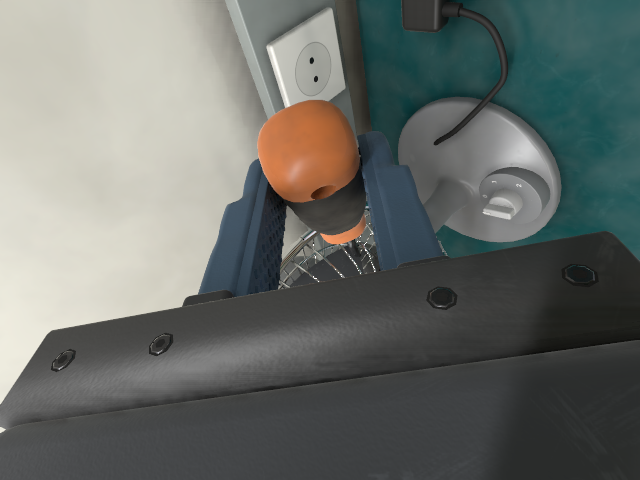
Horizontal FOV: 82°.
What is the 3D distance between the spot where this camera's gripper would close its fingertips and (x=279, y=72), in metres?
0.234

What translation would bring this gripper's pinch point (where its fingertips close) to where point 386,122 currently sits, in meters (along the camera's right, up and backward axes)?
(0.093, 0.135, -0.365)

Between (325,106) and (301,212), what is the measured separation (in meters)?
0.038

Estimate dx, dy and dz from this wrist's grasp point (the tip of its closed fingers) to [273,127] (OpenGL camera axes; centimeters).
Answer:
(-1.5, 0.5, 3.5)

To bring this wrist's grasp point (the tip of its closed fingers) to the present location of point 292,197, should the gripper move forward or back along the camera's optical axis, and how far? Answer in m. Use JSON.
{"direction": "back", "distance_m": 0.031}

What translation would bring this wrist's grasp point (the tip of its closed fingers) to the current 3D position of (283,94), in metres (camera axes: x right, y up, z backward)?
(-0.036, 0.113, -0.210)

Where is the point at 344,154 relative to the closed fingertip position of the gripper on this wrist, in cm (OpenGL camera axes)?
(0.7, -0.4, 3.9)

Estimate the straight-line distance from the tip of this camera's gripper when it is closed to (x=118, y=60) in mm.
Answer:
250

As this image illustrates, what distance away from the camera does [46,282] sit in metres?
0.334

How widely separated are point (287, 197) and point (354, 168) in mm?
24

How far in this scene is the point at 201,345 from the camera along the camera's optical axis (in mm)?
64

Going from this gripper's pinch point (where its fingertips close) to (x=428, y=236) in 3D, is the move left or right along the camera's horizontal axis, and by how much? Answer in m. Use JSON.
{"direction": "right", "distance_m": 0.026}

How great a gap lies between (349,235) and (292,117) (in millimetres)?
89

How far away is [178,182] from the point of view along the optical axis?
1.258ft

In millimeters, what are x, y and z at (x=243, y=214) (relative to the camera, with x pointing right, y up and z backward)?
(-24, 8, -116)

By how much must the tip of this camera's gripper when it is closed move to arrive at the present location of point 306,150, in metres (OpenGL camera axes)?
(-0.004, -0.003, 0.041)

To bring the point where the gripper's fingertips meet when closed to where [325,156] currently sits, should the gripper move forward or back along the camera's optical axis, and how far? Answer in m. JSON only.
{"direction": "back", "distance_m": 0.041}

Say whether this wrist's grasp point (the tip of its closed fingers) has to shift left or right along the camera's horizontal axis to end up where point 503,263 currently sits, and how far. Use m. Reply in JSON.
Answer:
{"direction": "right", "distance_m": 0.031}

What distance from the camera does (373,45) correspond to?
0.443m

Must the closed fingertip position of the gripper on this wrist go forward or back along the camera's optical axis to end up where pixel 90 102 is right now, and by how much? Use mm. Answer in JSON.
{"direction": "forward", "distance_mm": 147}
